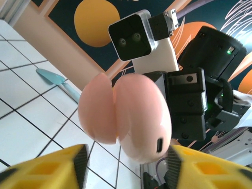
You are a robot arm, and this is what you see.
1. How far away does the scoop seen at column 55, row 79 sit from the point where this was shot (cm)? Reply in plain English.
The distance between the lens and the scoop seen at column 55, row 79 is 49.7 cm.
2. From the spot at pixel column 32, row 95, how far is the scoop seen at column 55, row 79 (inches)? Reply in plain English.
Measured point to point, the spot at pixel column 32, row 95 and the scoop seen at column 55, row 79 are 4.5 in apart.
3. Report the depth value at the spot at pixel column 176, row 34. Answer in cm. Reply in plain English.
Looking through the camera, the spot at pixel column 176, row 34 is about 59.6 cm away.
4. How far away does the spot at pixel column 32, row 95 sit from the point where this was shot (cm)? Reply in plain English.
The distance from the camera to the spot at pixel column 32, row 95 is 39.8 cm.
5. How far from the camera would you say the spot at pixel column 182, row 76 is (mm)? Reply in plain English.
From the lens, the spot at pixel column 182, row 76 is about 153 mm away.
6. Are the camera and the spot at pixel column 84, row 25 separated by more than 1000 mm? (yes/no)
No
